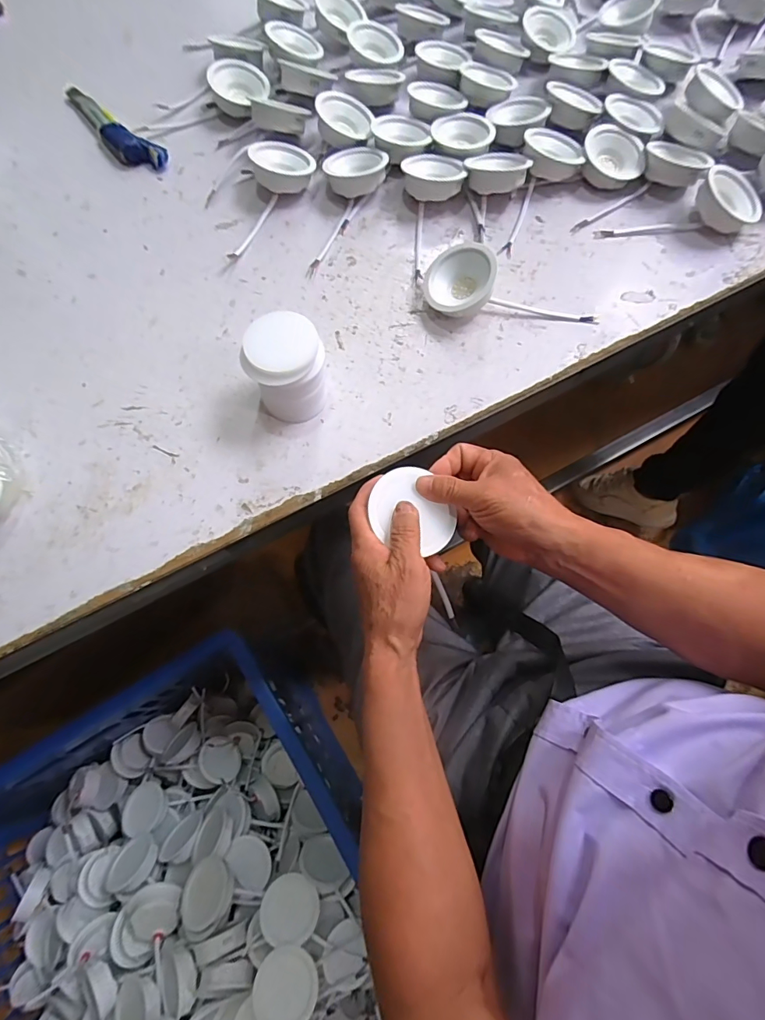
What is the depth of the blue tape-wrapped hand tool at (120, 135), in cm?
54.9
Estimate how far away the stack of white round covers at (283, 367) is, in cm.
39.4
